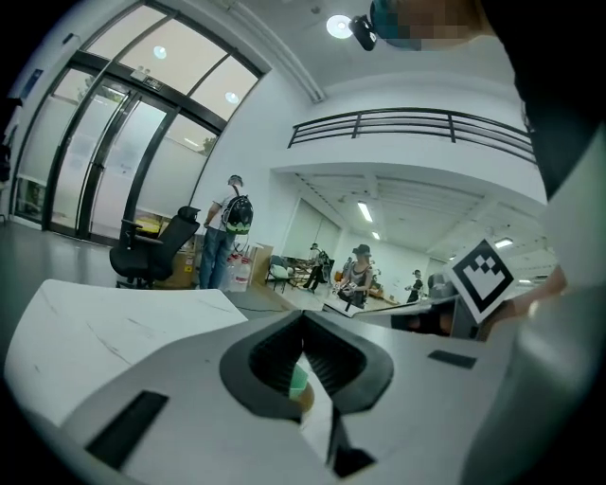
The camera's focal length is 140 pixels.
How far away from the viewer does pixel x=297, y=283 sit, in m? Roughly is fine. Digits only.

4.3

I'm trying to tell which is farther from the camera, pixel x=335, y=240 or pixel x=365, y=273.

pixel x=335, y=240

how far away is pixel x=188, y=134 from the camera in this shot
Give it in m. Roughly is fine. Digits only.

1.7

